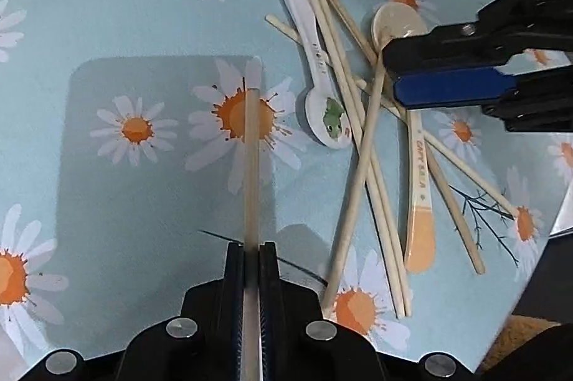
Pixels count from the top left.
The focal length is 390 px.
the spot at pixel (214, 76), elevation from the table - 0.0cm
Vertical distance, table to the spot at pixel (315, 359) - 8.4cm
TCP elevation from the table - 3.1cm
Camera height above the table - 16.3cm
